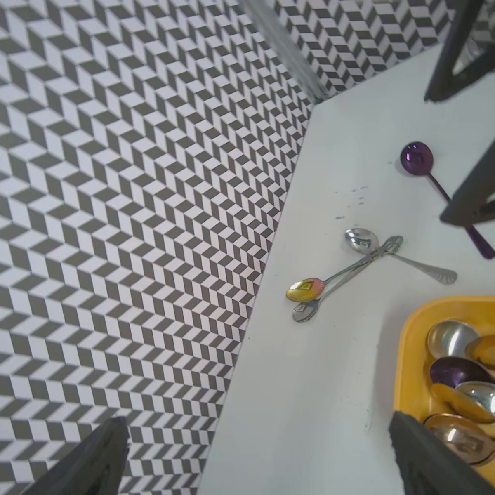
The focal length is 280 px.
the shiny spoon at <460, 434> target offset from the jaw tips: 21.1 cm right, 16.7 cm down and 10.2 cm forward.
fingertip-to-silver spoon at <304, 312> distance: 39.9 cm.
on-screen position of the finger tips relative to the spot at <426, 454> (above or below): Above.
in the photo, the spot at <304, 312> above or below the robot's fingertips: Above.
